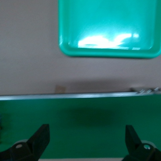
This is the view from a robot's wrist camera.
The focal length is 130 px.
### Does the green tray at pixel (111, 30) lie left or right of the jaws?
right

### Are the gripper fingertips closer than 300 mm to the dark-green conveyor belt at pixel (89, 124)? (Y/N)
Y

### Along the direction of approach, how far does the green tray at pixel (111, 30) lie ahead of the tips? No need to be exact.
about 18 cm

